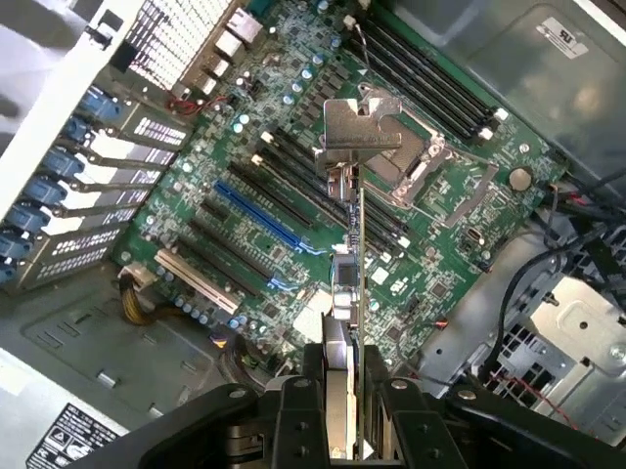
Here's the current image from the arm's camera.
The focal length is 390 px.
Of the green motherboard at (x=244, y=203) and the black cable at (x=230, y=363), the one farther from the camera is the green motherboard.
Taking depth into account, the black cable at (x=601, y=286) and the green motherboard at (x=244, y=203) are 289 mm apart.
